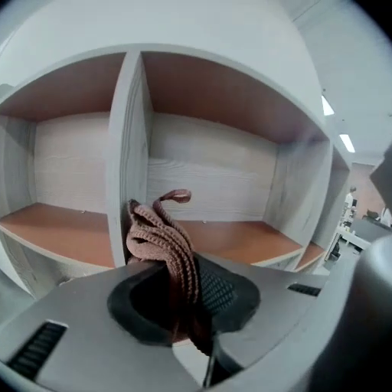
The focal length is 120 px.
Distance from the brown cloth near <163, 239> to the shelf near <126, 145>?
85 millimeters
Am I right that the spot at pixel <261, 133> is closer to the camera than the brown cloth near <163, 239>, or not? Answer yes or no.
No
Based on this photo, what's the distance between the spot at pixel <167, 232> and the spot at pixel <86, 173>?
213 millimeters
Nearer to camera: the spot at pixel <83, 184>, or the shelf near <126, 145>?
The shelf near <126, 145>
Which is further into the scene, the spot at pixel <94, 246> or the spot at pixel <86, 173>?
The spot at pixel <86, 173>
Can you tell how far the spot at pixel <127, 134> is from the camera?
79 millimeters
